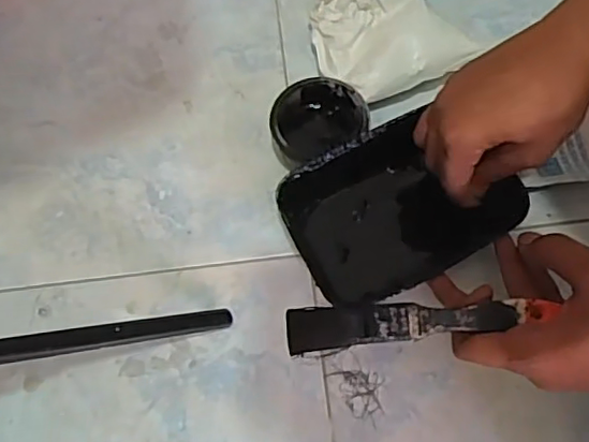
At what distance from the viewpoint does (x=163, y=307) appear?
0.506 meters

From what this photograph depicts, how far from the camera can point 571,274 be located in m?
0.392

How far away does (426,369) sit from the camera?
0.485m

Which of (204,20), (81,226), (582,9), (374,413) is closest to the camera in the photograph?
(582,9)

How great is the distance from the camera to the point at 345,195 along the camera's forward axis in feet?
1.725

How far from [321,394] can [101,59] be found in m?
0.365

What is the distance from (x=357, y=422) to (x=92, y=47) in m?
0.413

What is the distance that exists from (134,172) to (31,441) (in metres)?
0.229

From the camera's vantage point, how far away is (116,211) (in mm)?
539

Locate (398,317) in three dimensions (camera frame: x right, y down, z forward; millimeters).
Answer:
(66, 61, 400)

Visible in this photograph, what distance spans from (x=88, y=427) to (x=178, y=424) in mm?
68

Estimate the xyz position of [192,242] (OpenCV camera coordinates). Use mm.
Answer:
(-85, 18, 526)

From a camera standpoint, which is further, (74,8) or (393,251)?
(74,8)

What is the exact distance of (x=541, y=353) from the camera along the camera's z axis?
0.377 m

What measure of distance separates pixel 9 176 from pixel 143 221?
0.129 meters

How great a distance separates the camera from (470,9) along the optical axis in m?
0.590

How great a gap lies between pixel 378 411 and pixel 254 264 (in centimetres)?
15.0

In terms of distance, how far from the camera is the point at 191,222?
532 millimetres

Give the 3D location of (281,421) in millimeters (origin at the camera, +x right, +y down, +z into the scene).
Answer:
(-10, 151, 476)

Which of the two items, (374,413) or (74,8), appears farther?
(74,8)

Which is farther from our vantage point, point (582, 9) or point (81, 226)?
point (81, 226)

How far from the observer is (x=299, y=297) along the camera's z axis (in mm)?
505

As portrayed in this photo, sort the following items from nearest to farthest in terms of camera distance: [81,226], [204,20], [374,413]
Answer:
[374,413] < [81,226] < [204,20]
